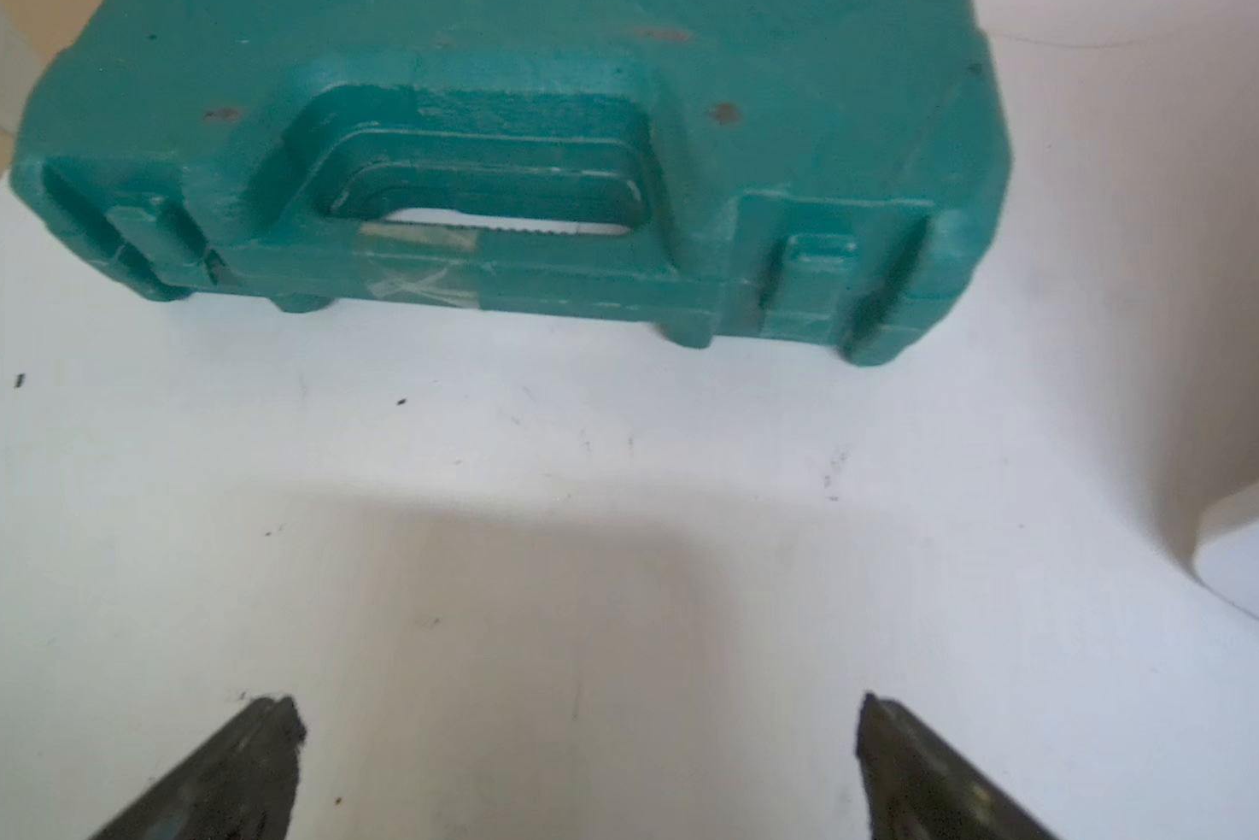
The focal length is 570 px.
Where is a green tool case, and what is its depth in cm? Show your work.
Pixel: (701, 80)
Endpoints: (21, 129), (1004, 129)
Apparent size = 1004 − 21 = 983 px
Physical size ≈ 23.3 cm
Depth = focal length × physical size / apparent size = 570 × 23.3 / 983 = 13.5 cm
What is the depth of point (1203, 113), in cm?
19.0
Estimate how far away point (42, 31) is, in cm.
26.0
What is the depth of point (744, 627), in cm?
13.6
